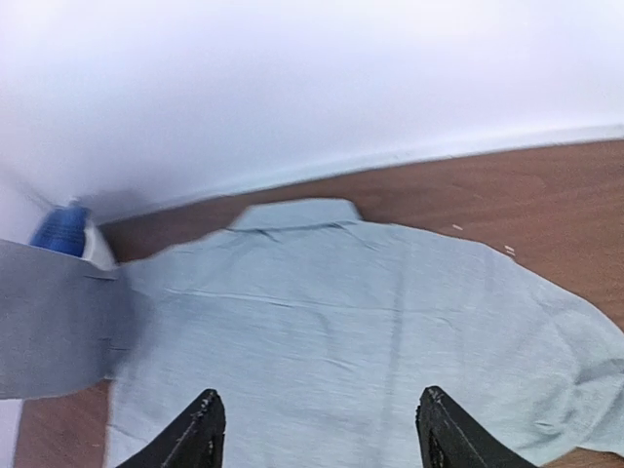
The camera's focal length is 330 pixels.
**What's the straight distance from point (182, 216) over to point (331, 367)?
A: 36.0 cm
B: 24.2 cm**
A

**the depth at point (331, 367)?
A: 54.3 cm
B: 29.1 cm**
B

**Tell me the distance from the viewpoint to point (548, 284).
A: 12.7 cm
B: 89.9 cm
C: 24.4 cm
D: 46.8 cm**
C

